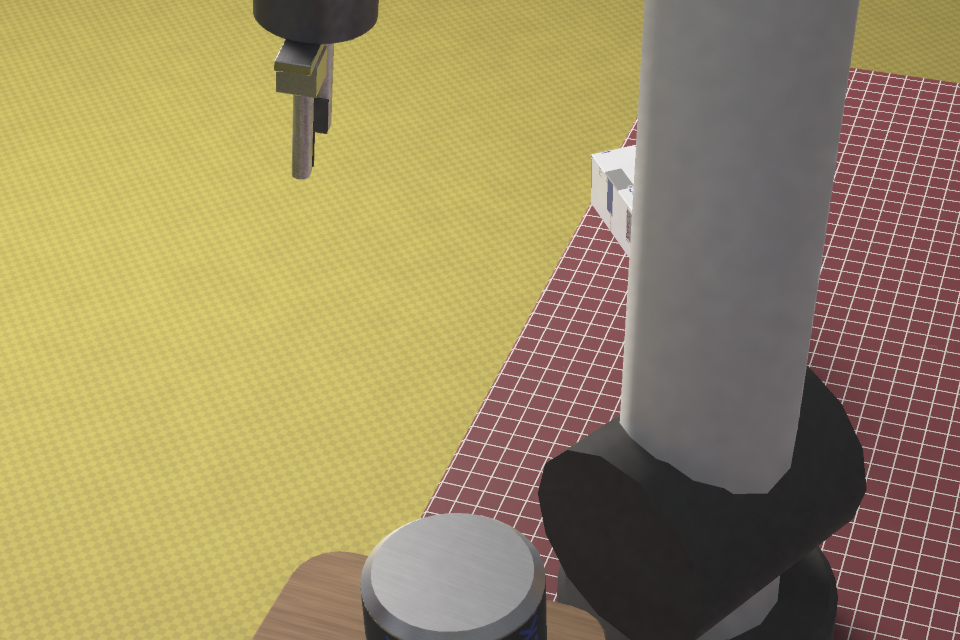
the spot at pixel column 776, row 53 depth from viewpoint:
0.6m.
range to the spot at pixel column 697, row 416:
0.8m.
the spot at pixel column 572, row 204 distance to camera:
2.9m.
